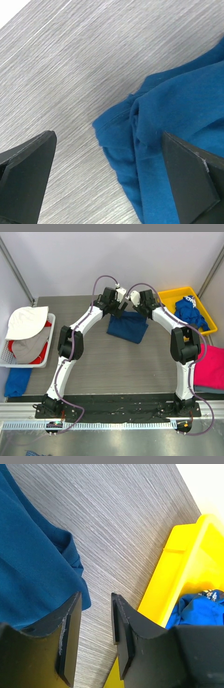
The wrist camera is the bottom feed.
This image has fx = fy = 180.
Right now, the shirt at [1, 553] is 7.8 cm from the gripper tips.
